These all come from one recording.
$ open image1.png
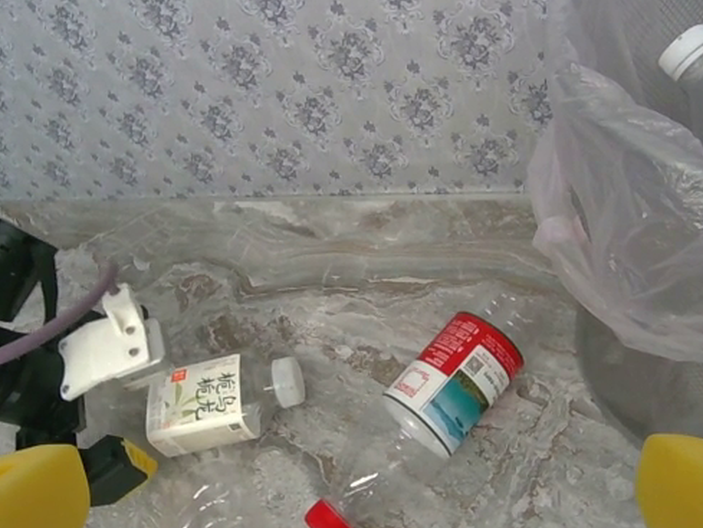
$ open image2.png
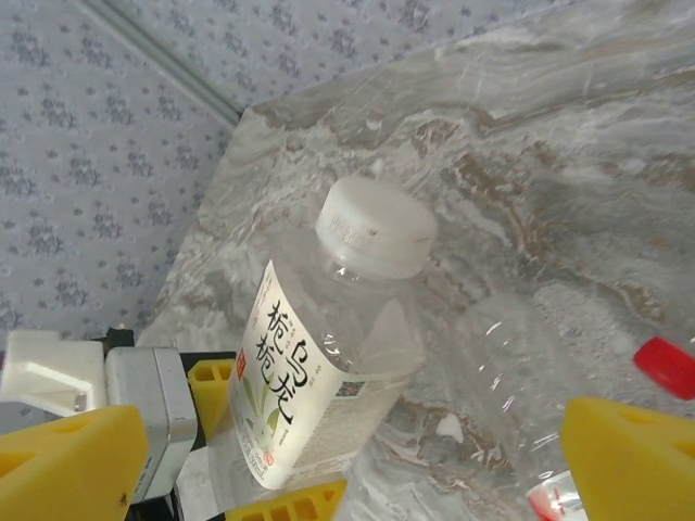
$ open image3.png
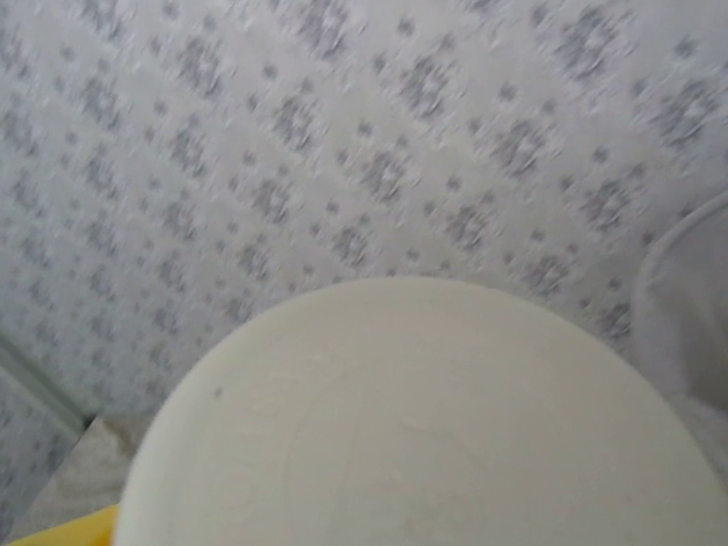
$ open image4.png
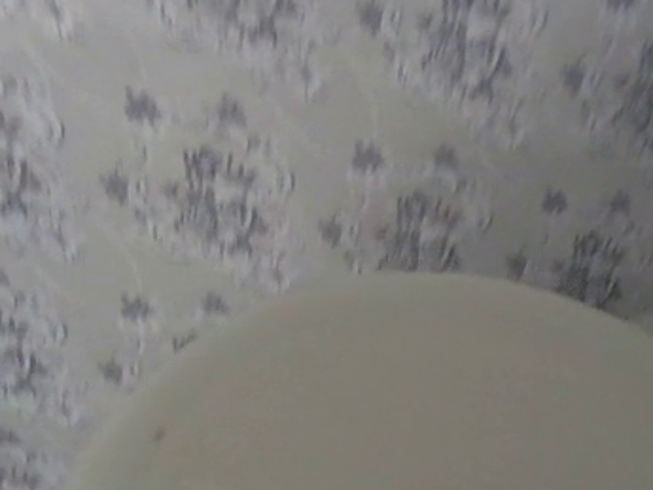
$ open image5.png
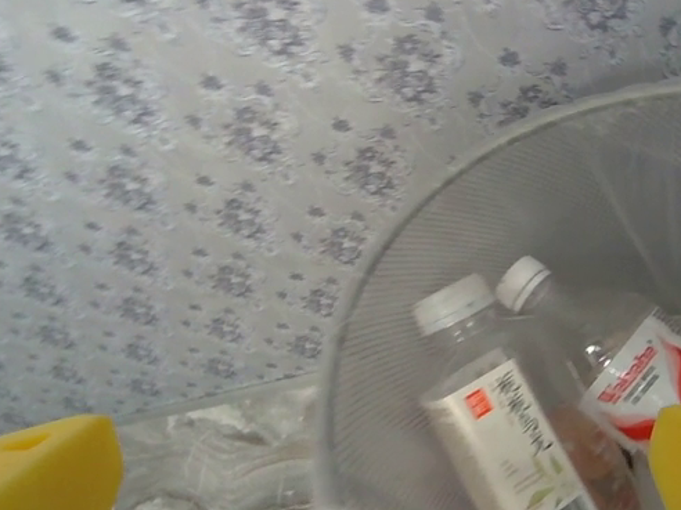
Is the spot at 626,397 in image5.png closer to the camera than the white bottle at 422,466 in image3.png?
No.
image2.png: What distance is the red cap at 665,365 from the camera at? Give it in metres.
About 0.213 metres.
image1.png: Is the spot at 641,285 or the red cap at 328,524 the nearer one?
The spot at 641,285.
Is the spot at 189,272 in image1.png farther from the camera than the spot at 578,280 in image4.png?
Yes.
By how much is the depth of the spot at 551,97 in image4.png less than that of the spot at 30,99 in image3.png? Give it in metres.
0.211 metres.
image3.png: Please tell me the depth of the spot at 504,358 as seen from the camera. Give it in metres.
About 0.071 metres.
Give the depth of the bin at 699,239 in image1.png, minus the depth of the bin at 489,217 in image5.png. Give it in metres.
-0.098 metres.
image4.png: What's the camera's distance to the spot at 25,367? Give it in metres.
About 0.325 metres.
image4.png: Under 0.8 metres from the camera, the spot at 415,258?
Yes.
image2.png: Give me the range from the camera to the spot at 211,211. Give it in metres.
About 0.678 metres.
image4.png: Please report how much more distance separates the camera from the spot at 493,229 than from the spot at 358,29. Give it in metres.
About 0.046 metres.
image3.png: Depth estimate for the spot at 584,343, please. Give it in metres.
About 0.073 metres.
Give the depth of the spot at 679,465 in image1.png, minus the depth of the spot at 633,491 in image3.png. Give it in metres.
0.024 metres.
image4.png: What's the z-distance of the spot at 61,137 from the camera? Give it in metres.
About 0.282 metres.
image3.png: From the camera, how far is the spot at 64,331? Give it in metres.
About 0.751 metres.
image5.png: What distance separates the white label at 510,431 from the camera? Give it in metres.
About 0.243 metres.
